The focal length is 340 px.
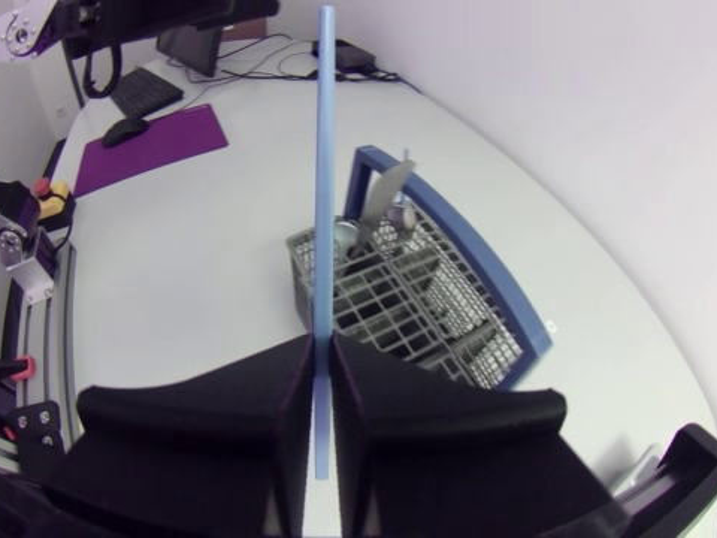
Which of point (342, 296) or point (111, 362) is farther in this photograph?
point (111, 362)

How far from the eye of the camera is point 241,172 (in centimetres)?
56.0

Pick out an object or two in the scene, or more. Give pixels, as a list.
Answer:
- basket [438, 313]
- blue stick [321, 178]

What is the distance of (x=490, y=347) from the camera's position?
10.63 inches

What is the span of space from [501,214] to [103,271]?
2.151 ft

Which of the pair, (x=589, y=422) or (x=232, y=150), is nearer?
(x=589, y=422)

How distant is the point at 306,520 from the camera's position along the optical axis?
25.7cm

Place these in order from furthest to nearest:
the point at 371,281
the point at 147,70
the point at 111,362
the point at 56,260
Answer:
the point at 147,70 > the point at 56,260 > the point at 111,362 > the point at 371,281

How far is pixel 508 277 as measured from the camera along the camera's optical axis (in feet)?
0.609

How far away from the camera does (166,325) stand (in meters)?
0.367

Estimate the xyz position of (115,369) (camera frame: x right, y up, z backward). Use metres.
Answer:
(-0.285, -0.126, -0.317)

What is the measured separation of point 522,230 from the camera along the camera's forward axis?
540 millimetres

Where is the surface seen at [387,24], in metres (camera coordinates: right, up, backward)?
(0.109, 0.750, -0.851)

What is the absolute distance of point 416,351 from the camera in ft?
0.840

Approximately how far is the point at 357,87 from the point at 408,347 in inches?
32.22

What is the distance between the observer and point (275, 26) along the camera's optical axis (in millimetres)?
1527

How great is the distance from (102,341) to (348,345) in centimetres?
41.2

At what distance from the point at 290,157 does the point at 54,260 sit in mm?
449
